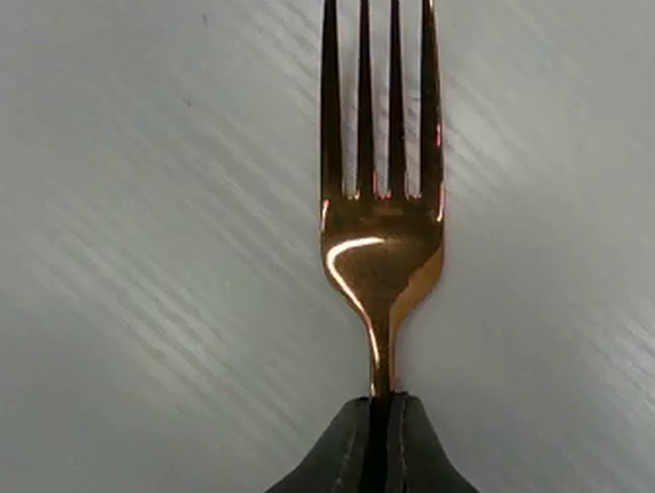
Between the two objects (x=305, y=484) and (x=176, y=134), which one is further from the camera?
(x=176, y=134)

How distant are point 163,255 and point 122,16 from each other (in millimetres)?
45

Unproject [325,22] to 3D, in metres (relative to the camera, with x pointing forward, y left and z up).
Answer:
(0.145, 0.000, 0.040)

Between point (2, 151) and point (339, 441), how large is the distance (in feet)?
0.29

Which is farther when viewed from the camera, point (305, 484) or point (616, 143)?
point (616, 143)

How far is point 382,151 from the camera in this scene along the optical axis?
0.15 m

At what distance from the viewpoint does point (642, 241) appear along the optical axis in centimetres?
14.2

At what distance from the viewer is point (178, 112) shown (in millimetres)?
153

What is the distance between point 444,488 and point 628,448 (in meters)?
0.07

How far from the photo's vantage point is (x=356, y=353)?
149 mm

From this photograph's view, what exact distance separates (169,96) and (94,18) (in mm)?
20

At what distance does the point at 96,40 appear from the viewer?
0.15 metres

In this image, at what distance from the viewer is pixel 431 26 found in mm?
141

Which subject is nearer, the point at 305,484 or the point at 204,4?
the point at 305,484

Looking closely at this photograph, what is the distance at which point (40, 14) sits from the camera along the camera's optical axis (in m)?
0.16

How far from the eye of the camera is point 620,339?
0.466 feet

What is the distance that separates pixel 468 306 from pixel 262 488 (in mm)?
54

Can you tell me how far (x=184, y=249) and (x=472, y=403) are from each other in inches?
2.48

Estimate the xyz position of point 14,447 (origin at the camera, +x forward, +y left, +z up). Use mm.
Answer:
(158, 62, -40)

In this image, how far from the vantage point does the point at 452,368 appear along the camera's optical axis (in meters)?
0.15

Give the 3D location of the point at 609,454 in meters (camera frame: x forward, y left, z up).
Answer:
(0.143, -0.055, -0.040)
